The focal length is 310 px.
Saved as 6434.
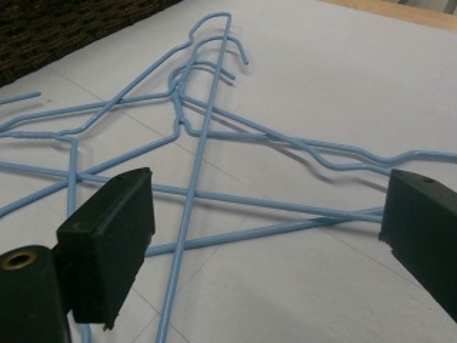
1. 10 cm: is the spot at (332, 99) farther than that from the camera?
Yep.
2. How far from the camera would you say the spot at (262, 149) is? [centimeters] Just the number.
23.0
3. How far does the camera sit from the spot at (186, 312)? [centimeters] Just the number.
15.8
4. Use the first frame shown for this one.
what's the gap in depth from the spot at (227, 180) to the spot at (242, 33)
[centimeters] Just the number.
13.9
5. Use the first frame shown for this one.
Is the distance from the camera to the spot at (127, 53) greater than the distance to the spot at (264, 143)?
Yep.
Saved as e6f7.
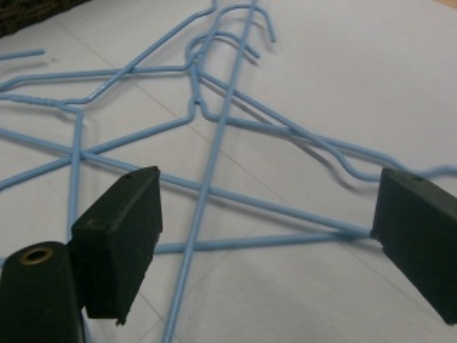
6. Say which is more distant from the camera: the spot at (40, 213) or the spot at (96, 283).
spot at (40, 213)
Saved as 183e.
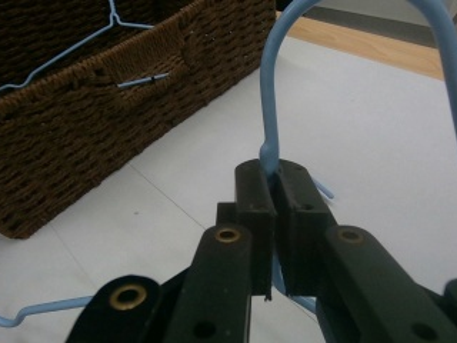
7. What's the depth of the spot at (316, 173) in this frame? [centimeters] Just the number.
28.2
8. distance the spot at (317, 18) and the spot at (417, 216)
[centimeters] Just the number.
185.4
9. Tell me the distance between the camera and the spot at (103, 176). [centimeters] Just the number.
31.5
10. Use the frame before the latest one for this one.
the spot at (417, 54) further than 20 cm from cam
Yep.
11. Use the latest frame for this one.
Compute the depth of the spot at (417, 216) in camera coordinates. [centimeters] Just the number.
23.8
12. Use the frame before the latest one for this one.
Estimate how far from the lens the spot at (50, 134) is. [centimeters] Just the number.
21.8
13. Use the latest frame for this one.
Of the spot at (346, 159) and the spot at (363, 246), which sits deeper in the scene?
spot at (346, 159)
